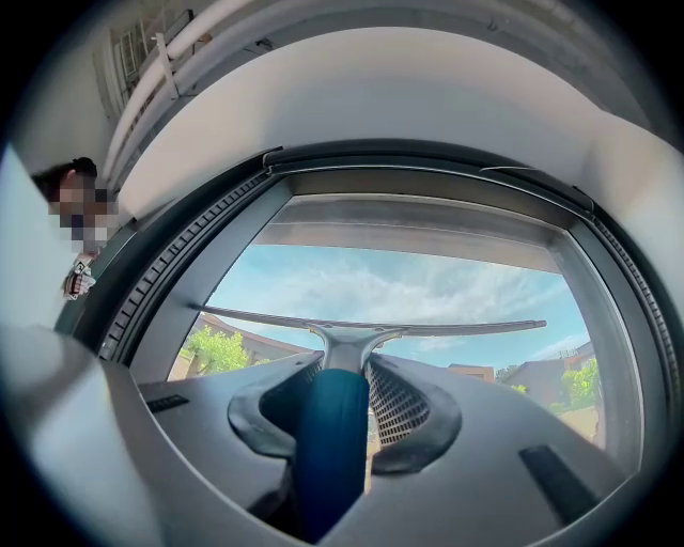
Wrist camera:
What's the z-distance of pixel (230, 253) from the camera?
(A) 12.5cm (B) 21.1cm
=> (B)
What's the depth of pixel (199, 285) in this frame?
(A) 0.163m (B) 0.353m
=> (A)
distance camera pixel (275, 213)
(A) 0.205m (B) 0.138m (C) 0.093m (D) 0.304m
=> (D)
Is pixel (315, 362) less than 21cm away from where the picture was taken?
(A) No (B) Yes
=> (B)
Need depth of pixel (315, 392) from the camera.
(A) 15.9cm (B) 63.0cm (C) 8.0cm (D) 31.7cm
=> (C)
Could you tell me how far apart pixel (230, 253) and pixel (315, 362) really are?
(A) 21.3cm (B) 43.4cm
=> (A)
